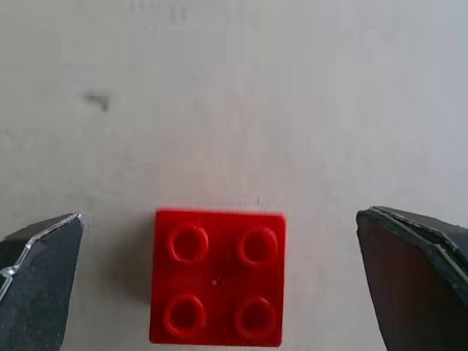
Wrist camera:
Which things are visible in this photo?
A red toy brick with round studs, a pale surface with a small dark mark, and two dark gripper fingers are visible.
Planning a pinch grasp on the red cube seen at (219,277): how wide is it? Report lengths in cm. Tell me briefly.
Around 3.0 centimeters across.
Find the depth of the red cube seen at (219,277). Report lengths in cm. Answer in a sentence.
It's roughly 9.2 centimeters from the lens.
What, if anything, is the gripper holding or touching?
Nothing appears to be held.
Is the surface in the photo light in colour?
Yes, the surface is light in colour.
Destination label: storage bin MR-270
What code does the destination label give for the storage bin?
MR-270
